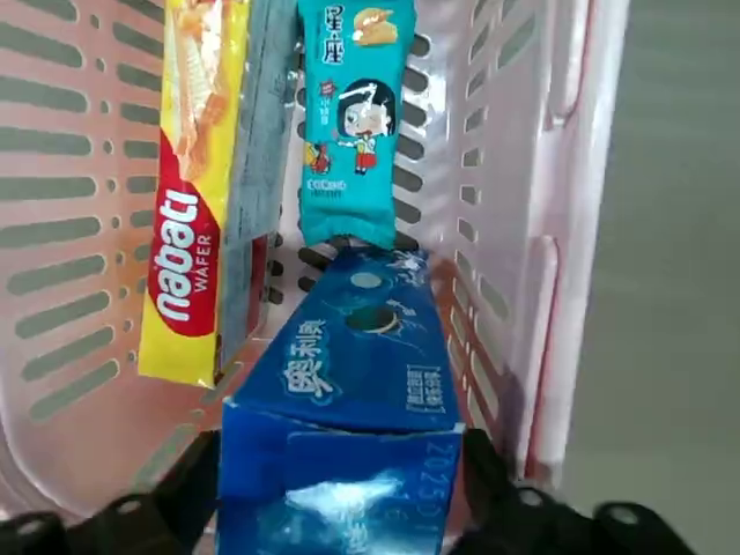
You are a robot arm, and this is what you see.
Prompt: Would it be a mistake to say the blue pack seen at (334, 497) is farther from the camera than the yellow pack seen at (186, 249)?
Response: yes

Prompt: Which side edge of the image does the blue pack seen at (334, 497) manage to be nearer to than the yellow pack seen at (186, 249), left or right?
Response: right

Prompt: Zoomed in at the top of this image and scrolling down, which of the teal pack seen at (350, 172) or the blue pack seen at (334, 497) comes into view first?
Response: the teal pack

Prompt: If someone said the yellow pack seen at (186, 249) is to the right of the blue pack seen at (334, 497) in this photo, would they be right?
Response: no

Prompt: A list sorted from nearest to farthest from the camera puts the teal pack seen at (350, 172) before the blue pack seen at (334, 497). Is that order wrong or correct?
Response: wrong

